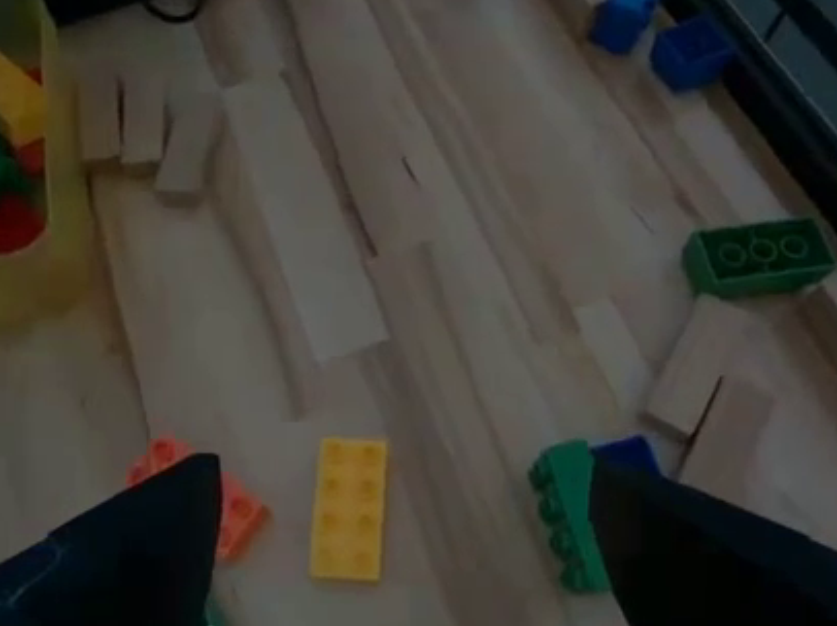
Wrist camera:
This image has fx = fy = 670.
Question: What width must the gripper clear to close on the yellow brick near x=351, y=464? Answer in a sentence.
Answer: The width across the yellow brick near x=351, y=464 works out to 3.2 centimetres.

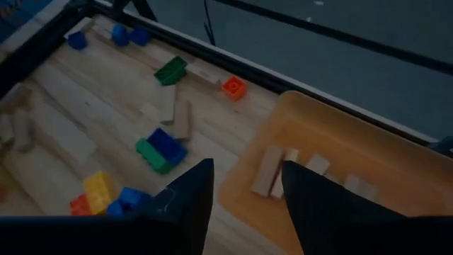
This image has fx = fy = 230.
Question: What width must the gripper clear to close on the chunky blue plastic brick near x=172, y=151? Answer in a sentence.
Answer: The width across the chunky blue plastic brick near x=172, y=151 works out to 3.1 centimetres.

